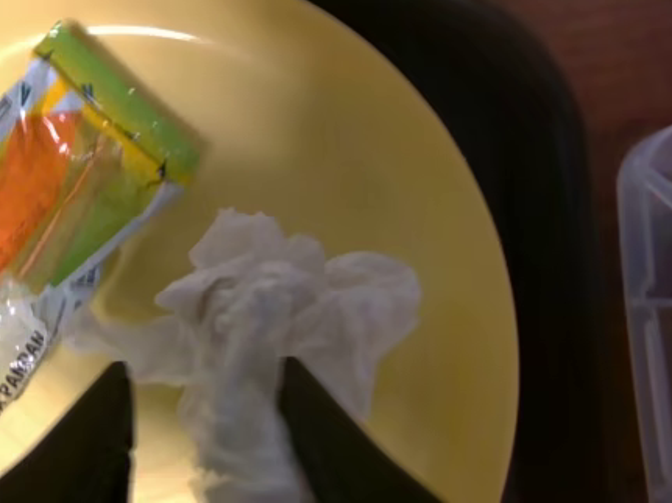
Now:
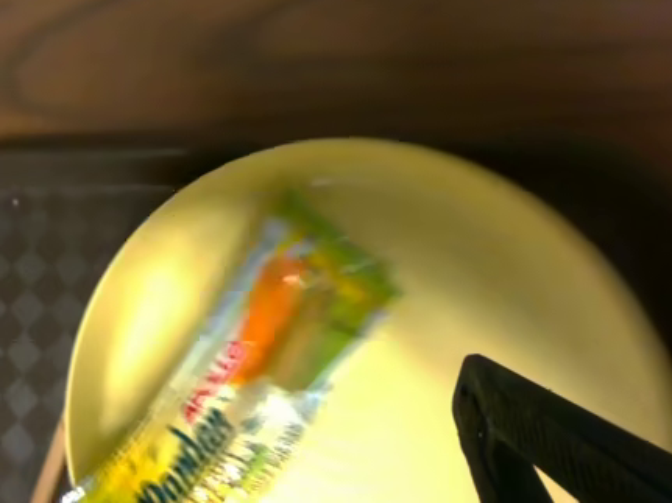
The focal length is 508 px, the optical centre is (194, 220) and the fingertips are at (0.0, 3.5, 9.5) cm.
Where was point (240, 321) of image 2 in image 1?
out of view
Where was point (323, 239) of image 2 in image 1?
[102, 91]
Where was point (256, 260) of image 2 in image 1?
[7, 115]
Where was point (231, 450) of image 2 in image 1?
out of view
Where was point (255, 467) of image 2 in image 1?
out of view
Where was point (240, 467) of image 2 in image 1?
out of view
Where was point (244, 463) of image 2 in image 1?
out of view
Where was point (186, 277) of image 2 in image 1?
out of view
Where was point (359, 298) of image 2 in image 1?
[144, 168]
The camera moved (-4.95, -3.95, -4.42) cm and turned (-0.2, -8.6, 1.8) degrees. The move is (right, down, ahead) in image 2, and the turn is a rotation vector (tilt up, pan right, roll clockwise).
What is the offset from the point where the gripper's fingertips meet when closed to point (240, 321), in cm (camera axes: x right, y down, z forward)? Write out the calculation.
Same point in image 1: out of view, so can't triangulate
Estimated depth ≈ 17.5 cm
Right of the camera = (x - centre x) * depth / focal length = (240 - 194) * 17.5 / 508 = 1.6 cm
Down from the camera = (y - centre y) * depth / focal length = (321 - 220) * 17.5 / 508 = 3.5 cm
From the fingertips = (right, down, depth) - fingertips = (1.6, 3.5, 17.5) - (0.0, 3.5, 9.5) = (1.6, 0.0, 8.0) cm
Between the fingers? no
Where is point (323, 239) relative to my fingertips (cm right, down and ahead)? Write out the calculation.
Same point in image 1: (102, 91)
Lens distortion: small
Without the rotation = (102, 91) rotated by (0.2, 8.6, -1.8) degrees = (175, 93)
Parallax in x = 175 - 323 = -148 px
Pixels from centre = 175 - 194 = -19 px
Depth = (focal length * move right - pixels from centre * move ahead) / parallax = (508 * (-4.95) - (-19) * (-4.42)) / (-148) = (-2514.6 - 83.98) / (-148) = -2598.58 / (-148) = 17.6 cm
Right of the camera = (x - centre x) * depth / focal length = (323 - 194) * 17.6 / 508 = 4.5 cm
Down from the camera = (y - centre y) * depth / focal length = (239 - 220) * 17.6 / 508 = 0.7 cm
From the fingertips = (right, down, depth) - fingertips = (4.5, 0.7, 17.6) - (0.0, 3.5, 9.5) = (4.5, -2.8, 8.1) cm
Between the fingers? no
